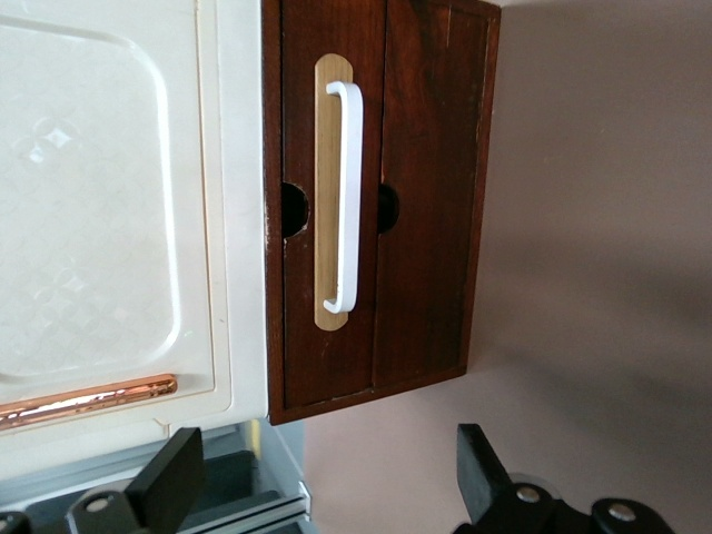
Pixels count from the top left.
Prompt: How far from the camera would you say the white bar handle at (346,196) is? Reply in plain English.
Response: The depth of the white bar handle at (346,196) is 30.0 centimeters.

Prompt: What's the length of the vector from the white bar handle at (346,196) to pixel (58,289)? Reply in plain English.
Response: A straight line from the white bar handle at (346,196) to pixel (58,289) would be 18.9 centimeters long.

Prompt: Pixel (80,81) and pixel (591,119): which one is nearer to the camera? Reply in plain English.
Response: Checking pixel (80,81) against pixel (591,119), the one with less depth is pixel (80,81).

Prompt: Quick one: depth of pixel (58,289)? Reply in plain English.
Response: The camera depth at pixel (58,289) is 26.0 centimeters.

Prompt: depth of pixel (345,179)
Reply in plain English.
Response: In this image, the depth of pixel (345,179) is roughly 29.6 centimeters.

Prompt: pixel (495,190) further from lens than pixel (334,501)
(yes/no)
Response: No

